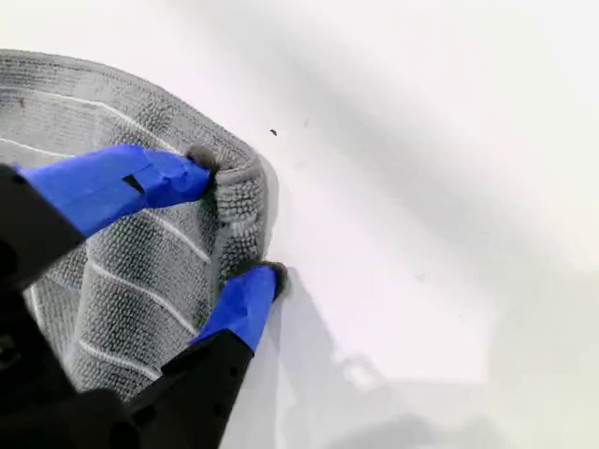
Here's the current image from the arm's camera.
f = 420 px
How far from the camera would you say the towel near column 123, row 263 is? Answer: Estimated at 154 millimetres.
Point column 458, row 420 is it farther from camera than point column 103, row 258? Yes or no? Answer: no
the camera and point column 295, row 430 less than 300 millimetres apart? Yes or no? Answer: yes
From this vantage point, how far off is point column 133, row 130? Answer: Looks like 156 millimetres.
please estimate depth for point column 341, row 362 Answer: 143 millimetres or so.
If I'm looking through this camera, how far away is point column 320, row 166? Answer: It's roughly 139 millimetres from the lens.
